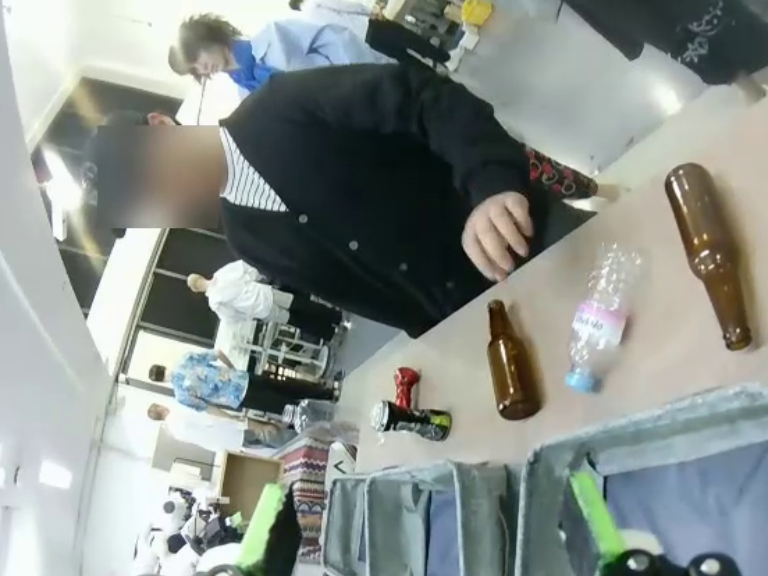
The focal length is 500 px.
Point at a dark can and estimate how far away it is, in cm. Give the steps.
Position in the image: (433, 425)
Edge pixels: (371, 414), (450, 427)
Size in pixels = √((450 − 371)² + (427 − 414)²) = 80 px
Physical size ≈ 13.5 cm
Depth = focal length × physical size ÷ size in pixels = 500 × 13.5 ÷ 80 = 84.4 cm
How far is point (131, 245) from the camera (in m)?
4.598
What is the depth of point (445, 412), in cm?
85.9
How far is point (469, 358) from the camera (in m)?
0.846
